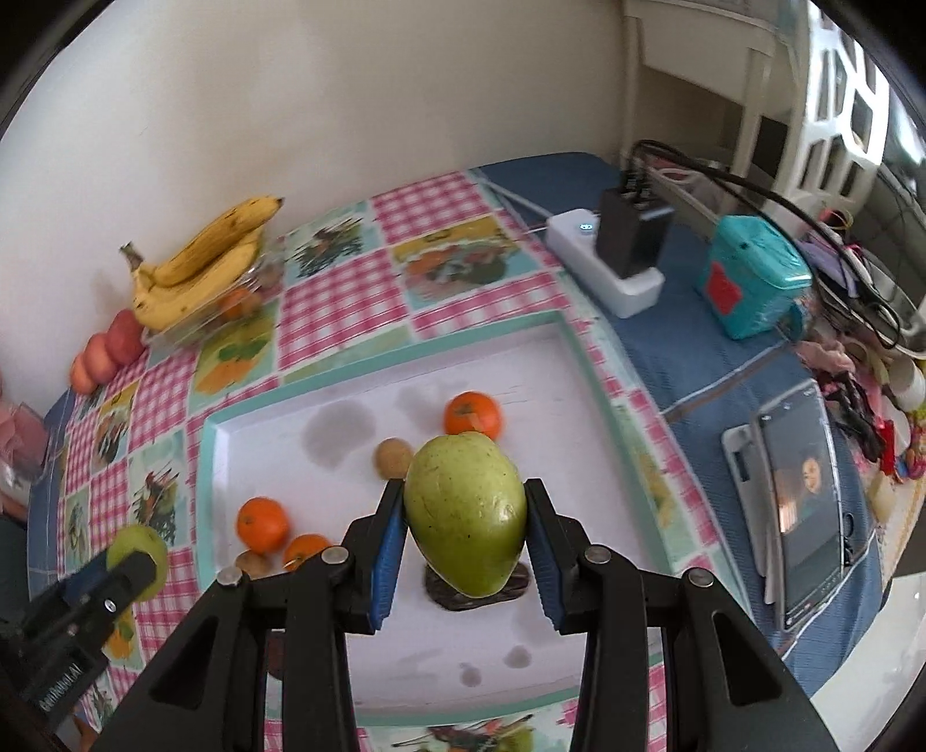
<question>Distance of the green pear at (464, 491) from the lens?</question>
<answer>96 mm.</answer>
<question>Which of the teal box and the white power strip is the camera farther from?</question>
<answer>The white power strip.</answer>
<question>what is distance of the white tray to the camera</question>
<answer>246 mm.</answer>
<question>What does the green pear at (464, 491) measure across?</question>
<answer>36 mm.</answer>
